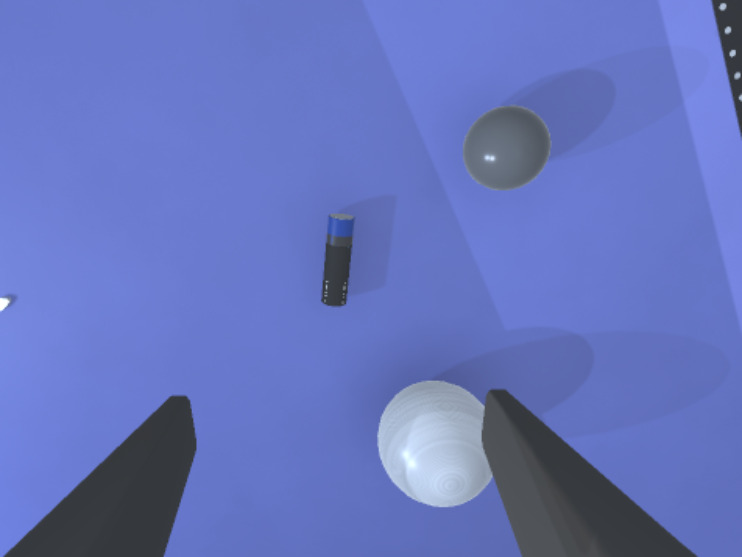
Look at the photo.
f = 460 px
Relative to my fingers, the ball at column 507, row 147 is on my right.
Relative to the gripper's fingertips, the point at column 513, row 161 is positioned 80mm to the right, 41mm up and 123mm forward.
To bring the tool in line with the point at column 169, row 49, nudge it left.
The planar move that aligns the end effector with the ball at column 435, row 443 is 51mm to the right and 94mm down.
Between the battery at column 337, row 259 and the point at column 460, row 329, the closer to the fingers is the battery at column 337, row 259.
